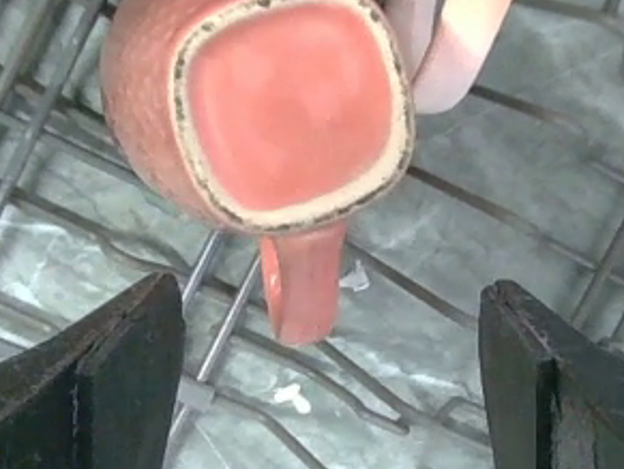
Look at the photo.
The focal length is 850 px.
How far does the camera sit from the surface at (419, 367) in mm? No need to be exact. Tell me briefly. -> Approximately 268 millimeters.
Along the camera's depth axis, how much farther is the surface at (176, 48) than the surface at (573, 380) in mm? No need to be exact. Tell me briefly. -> 50 millimeters, approximately.
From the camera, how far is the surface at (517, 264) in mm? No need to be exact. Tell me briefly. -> Looks like 267 millimeters.
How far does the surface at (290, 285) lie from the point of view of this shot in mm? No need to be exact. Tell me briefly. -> Around 179 millimeters.
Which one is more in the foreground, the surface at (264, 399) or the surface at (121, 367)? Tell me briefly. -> The surface at (121, 367) is in front.
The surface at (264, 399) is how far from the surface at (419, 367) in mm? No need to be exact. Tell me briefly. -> approx 49 millimeters
